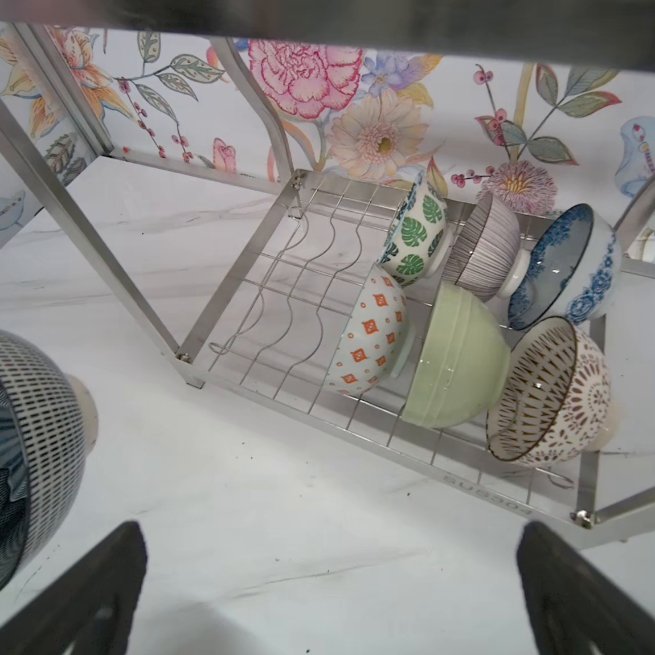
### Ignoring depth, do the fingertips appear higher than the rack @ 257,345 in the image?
no

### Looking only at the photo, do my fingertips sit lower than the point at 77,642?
no

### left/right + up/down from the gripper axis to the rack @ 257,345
left 7.9 cm and down 13.4 cm

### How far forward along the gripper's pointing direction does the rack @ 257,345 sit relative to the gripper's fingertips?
about 32.8 cm

